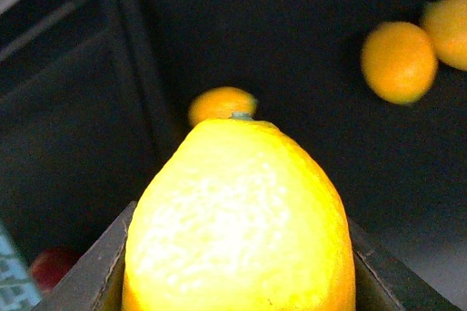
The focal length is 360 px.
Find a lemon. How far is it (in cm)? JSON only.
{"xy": [239, 240], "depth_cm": 6.8}
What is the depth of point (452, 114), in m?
0.368
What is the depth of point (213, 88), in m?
0.506
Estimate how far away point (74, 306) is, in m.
0.063
